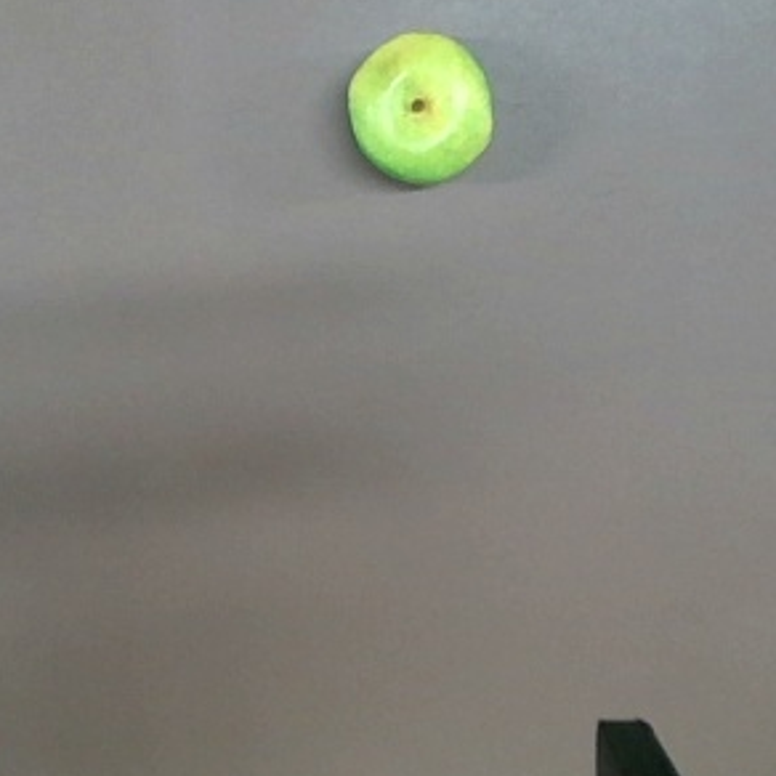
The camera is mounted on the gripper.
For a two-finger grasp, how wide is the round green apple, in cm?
7.3 cm

